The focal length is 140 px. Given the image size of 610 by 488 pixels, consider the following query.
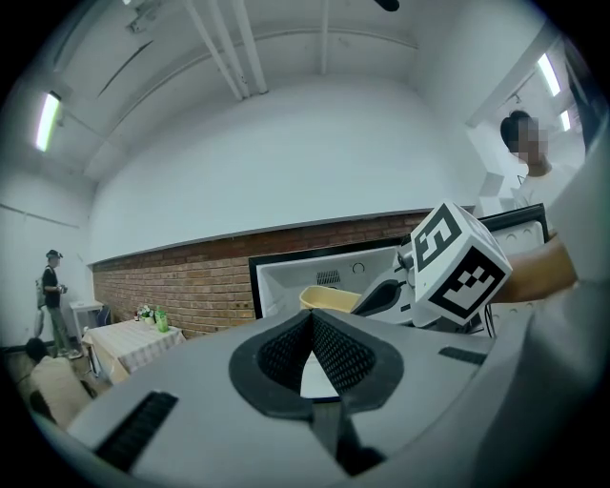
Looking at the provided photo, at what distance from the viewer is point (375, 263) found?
0.526 metres

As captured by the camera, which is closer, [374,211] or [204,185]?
[374,211]

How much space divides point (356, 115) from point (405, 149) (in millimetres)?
467

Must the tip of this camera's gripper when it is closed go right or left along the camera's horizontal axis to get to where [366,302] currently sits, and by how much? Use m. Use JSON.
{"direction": "right", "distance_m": 0.076}

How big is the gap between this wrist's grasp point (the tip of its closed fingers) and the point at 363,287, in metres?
0.491

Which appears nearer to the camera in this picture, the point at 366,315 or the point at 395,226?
the point at 366,315

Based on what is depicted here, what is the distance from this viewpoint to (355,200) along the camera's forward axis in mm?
817

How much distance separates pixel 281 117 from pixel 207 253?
1198mm

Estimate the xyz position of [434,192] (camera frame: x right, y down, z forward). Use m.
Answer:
(0.907, -0.356, 0.800)

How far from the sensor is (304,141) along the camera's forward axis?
2.902ft

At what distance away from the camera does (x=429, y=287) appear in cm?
8.4

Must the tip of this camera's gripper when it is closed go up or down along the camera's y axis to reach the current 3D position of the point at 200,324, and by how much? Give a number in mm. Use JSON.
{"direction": "down", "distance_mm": 586}

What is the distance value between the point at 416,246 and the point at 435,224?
2.9cm

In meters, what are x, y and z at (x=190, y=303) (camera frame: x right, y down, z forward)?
(-0.915, 0.485, 0.894)

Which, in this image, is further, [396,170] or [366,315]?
[396,170]

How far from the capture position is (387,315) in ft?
0.459

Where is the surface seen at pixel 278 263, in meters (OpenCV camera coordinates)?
(-0.073, 0.056, 0.363)

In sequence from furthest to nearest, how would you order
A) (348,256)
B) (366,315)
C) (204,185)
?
(204,185), (348,256), (366,315)

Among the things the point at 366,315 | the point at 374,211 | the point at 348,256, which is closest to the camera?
the point at 366,315

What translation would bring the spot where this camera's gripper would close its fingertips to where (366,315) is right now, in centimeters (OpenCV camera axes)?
(6.8, 4.1, 5.5)

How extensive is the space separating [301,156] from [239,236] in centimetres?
68.5

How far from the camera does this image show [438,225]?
103mm

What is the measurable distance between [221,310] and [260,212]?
2.451 feet

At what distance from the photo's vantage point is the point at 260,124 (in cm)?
92.8

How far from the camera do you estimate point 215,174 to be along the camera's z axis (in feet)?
2.915

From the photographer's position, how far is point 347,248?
348 mm

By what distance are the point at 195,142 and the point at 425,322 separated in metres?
1.697
